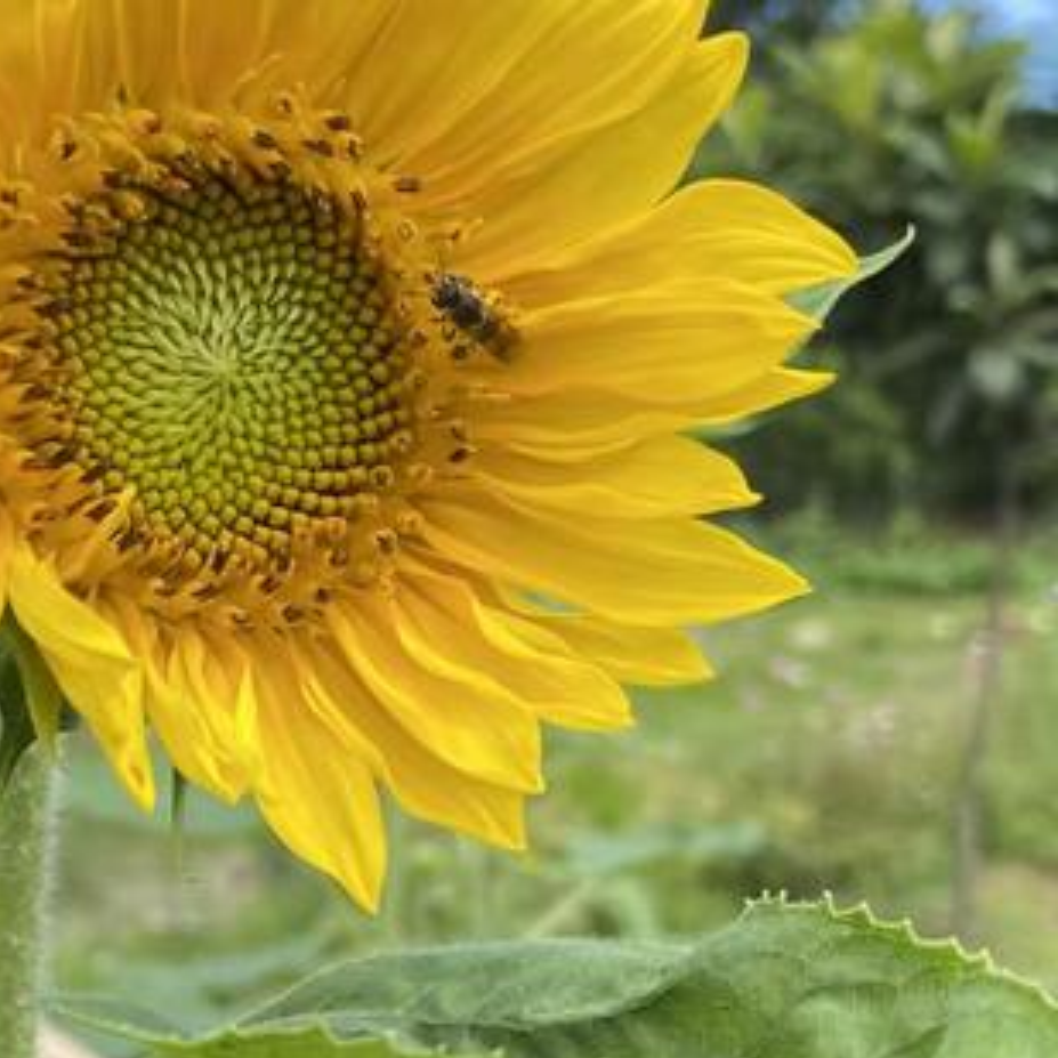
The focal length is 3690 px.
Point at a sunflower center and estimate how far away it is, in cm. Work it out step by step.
Pixel: (227, 368)
Edges: (152, 190), (299, 549)
Apparent span = sqrt((299 - 152)^2 + (549 - 190)^2) = 388 px
Actual span ≈ 4.5 cm
Depth = focal length * actual span / apparent span = 3690 * 4.5 / 388 = 42.8 cm
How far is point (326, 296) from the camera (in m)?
0.44
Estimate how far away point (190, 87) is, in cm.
42.1
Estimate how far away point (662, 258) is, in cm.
41.5
